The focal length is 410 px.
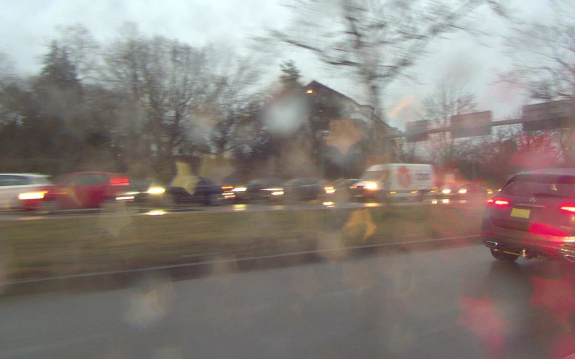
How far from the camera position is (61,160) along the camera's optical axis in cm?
3246

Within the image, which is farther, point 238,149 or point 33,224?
point 238,149

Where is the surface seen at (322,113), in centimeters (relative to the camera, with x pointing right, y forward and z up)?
(360, 4382, 672)

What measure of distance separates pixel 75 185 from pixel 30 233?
666 centimetres

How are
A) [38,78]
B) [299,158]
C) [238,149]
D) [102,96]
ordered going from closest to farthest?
[38,78], [102,96], [238,149], [299,158]

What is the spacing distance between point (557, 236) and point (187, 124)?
39.1m

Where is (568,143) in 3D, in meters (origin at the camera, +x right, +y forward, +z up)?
(13.74, 21.12, 1.70)

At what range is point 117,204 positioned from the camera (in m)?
15.7

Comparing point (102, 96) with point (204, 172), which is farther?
point (204, 172)

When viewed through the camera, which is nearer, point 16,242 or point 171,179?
point 16,242

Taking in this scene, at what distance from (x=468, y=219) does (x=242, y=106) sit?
31.0m

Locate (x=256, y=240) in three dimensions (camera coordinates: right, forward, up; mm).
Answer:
(-594, 7678, -1094)

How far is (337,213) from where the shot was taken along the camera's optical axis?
1428 cm

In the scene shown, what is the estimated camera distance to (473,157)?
6.26 metres

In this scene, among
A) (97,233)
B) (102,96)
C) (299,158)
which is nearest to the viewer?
(97,233)

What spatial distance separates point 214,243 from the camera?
714 centimetres

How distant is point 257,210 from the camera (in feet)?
45.3

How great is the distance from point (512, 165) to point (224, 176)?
32896 mm

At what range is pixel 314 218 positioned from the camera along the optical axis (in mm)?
13036

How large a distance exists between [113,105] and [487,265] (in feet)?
99.0

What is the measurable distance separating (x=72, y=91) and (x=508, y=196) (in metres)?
31.1

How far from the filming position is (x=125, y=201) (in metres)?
15.8

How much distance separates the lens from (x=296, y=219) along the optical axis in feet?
41.3
